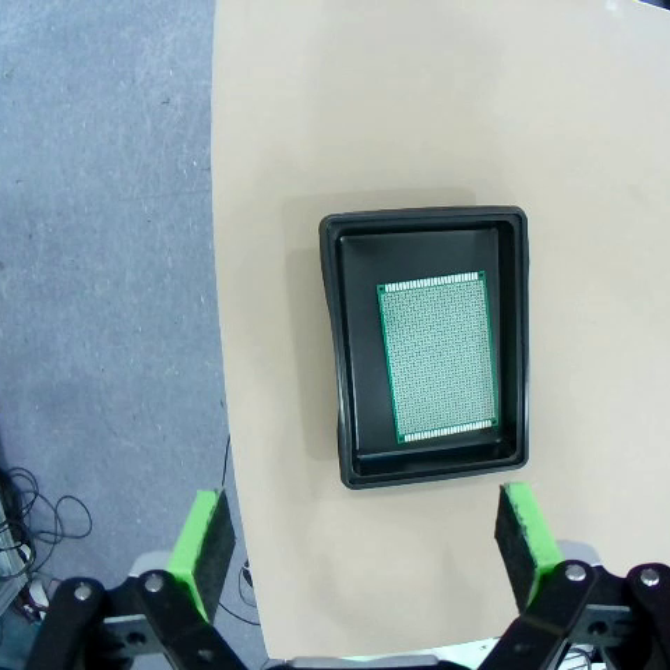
Q1. What's the real length of the shallow black plastic tray seen at x=394, y=244, longest dimension, in cm?
A1. 18.6 centimeters

Q2. What's the shallow black plastic tray seen at x=394, y=244's width, in cm?
A2. 13.2 centimeters

